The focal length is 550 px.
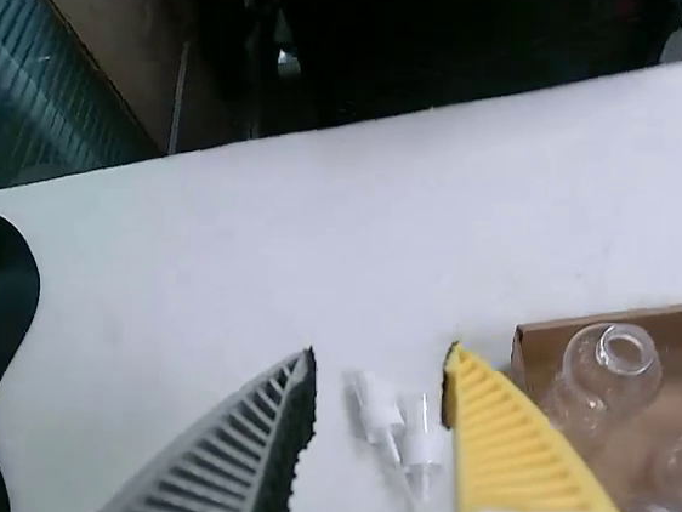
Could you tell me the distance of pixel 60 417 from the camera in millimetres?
328

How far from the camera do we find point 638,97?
1.253ft

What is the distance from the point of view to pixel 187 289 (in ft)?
1.159

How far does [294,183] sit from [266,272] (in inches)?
2.66

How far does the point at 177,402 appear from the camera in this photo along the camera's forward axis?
12.74 inches

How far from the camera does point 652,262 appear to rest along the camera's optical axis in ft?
1.081

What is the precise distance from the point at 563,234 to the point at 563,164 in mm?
53

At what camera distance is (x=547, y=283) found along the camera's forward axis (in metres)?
0.330

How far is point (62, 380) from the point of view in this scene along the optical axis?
0.338 metres

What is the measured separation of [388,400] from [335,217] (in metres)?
0.123

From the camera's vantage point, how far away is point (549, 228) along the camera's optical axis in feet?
1.132

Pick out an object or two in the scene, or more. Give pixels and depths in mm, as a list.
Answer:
- table (333, 232): 359 mm

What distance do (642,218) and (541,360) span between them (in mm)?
120

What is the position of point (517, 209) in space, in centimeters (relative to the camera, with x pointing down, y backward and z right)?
(-3.0, -35.3, 11.4)

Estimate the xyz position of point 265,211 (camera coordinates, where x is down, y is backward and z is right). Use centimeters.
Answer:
(-3.0, -37.1, -5.1)
